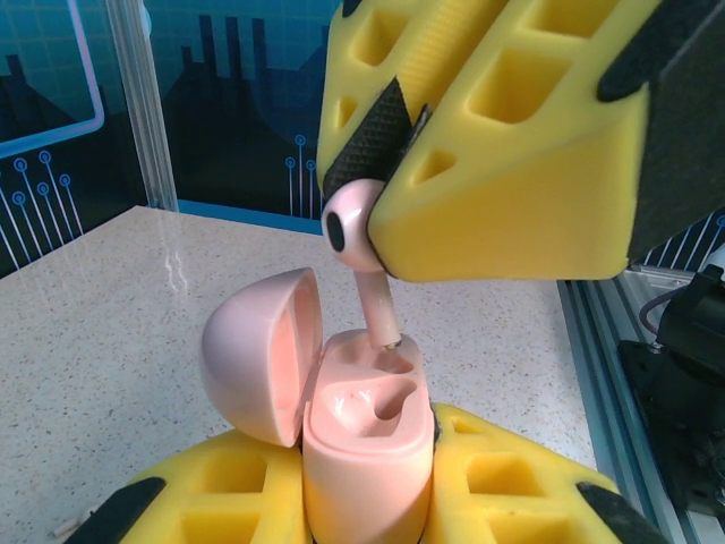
Prompt: Depth comparison between the surface at (160, 90) and the surface at (340, 238): which is farther?
Response: the surface at (160, 90)

Prompt: Okay, the surface at (79, 230) versus the surface at (621, 262): which one's closer to the camera?
Response: the surface at (621, 262)

Prompt: The surface at (90, 143) nearer to the lens than the surface at (415, 49)?
Response: no

Prompt: How far from the camera would you say the surface at (233, 444) is? Give it in millimeters.
Response: approximately 69 millimeters

